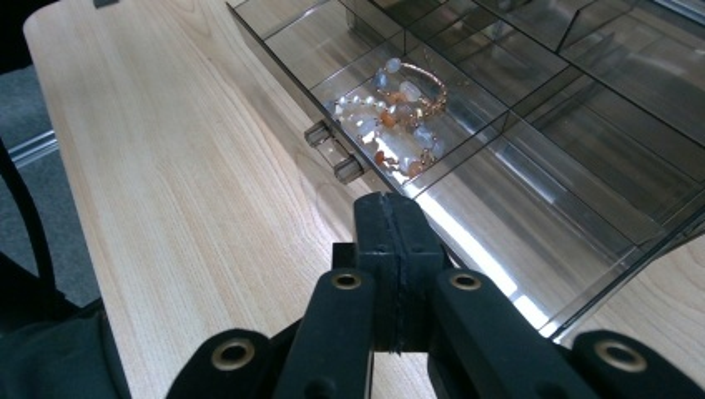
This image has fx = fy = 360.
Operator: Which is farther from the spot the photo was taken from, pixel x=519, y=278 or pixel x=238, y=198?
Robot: Pixel x=238, y=198, by depth.
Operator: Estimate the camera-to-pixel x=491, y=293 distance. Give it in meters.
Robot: 0.067 m from the camera.
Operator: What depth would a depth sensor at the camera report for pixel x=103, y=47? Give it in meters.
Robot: It's 0.288 m away.
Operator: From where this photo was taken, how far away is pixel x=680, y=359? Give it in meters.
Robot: Roughly 0.151 m from the viewpoint.
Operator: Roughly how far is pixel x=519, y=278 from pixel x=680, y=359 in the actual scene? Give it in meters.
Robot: It comes to 0.068 m.
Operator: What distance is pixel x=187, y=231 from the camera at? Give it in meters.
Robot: It's about 0.200 m away.
